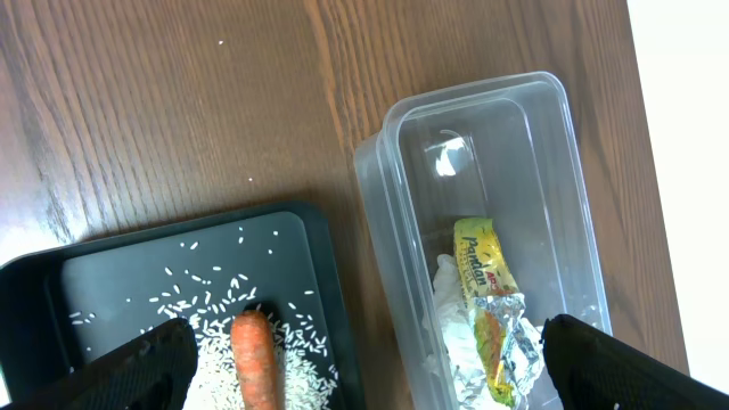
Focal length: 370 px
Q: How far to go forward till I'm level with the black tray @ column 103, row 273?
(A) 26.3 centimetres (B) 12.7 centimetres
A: (B) 12.7 centimetres
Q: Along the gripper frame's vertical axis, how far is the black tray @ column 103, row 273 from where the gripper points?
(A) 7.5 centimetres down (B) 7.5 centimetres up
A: (A) 7.5 centimetres down
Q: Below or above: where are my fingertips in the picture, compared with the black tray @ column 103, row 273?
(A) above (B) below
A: (B) below
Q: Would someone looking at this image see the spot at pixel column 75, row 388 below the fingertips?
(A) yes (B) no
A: (A) yes
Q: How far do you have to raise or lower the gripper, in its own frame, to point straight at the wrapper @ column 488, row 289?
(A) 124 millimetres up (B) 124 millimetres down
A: (B) 124 millimetres down
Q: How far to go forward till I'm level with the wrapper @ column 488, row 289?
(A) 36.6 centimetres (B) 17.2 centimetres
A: (B) 17.2 centimetres
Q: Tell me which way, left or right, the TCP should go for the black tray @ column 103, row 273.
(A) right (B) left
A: (B) left
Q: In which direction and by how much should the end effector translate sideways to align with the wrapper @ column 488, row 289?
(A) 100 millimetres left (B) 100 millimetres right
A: (B) 100 millimetres right
